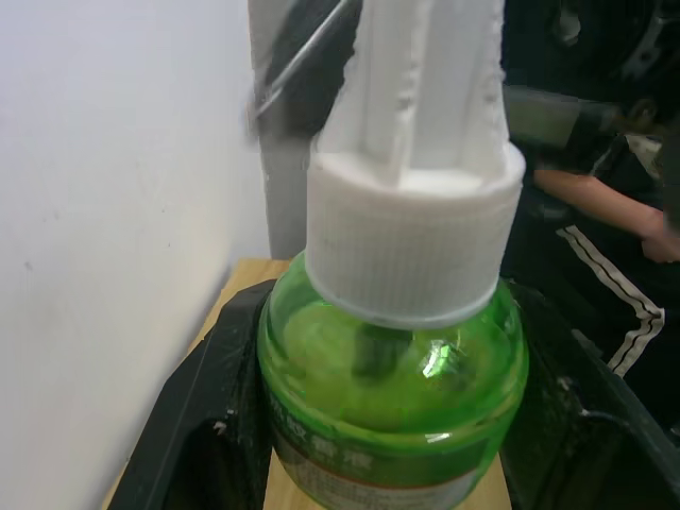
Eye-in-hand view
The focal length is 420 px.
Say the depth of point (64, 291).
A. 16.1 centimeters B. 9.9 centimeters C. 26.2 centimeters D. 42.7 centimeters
C. 26.2 centimeters

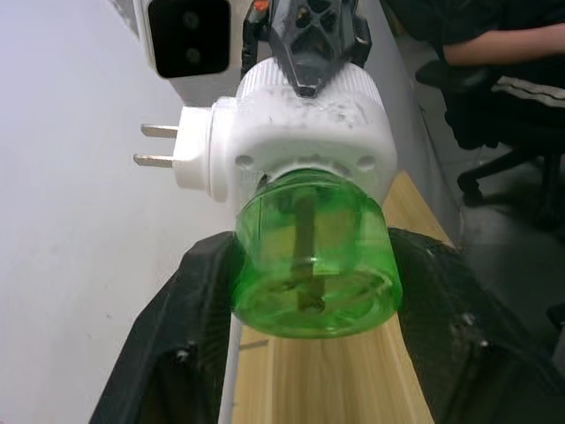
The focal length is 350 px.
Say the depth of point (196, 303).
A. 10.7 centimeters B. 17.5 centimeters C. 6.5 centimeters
C. 6.5 centimeters

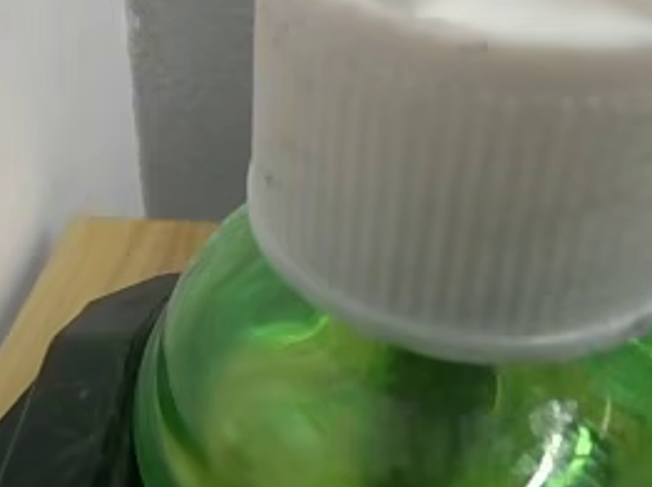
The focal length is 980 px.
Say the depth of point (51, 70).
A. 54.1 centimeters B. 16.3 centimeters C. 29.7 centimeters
A. 54.1 centimeters

